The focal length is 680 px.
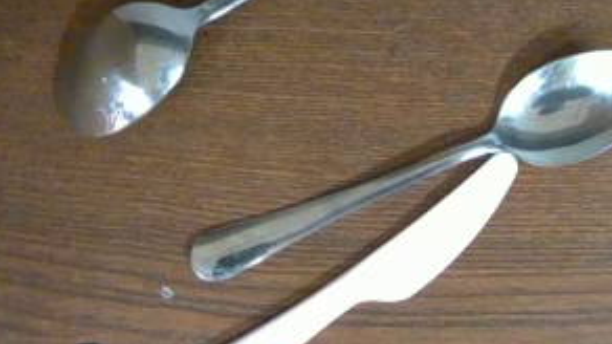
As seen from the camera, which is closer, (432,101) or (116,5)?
(432,101)

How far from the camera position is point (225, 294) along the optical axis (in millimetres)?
280

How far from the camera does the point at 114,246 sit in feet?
0.943

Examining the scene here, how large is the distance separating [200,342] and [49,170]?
90 mm

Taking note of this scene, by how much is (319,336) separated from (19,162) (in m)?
0.137

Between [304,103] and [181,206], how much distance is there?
63mm

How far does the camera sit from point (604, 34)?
0.867 feet

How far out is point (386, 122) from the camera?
0.275m

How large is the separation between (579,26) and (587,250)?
0.305 ft

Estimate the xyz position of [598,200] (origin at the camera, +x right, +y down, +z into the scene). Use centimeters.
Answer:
(11.8, 1.2, 26.0)

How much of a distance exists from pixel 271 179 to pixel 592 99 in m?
0.133

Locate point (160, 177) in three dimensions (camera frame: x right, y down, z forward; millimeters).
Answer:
(-55, 2, 287)

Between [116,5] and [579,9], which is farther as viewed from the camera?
[116,5]

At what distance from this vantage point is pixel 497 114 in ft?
0.876

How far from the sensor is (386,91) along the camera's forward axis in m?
0.276

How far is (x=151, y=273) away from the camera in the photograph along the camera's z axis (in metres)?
0.285

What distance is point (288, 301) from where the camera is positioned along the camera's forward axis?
0.906ft

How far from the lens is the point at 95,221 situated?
0.949ft

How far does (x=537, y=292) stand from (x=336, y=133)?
103 millimetres

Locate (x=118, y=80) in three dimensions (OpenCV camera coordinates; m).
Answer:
(-0.069, -0.035, 0.277)
